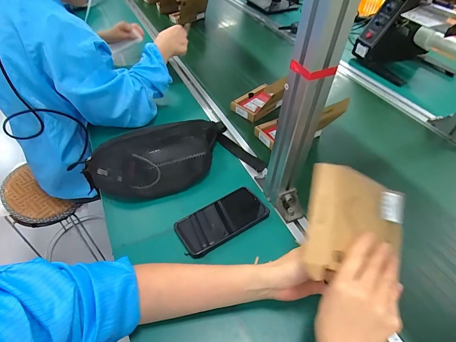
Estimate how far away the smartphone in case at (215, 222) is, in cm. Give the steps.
Edges: (182, 244), (260, 200)
Physical size: about 15.6 cm
Size in pixels = sqrt((260 - 182)^2 + (244 - 200)^2) = 90 px
Focal length: about 280 px
Distance from the camera = focal length * physical size / size in pixels = 280 * 15.6 / 90 = 48.5 cm
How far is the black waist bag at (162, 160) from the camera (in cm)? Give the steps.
Edges: (83, 172), (265, 163)
Physical size: about 36.7 cm
Size in pixels = sqrt((265 - 83)^2 + (172 - 163)^2) = 182 px
Distance from the camera = focal length * physical size / size in pixels = 280 * 36.7 / 182 = 56.5 cm
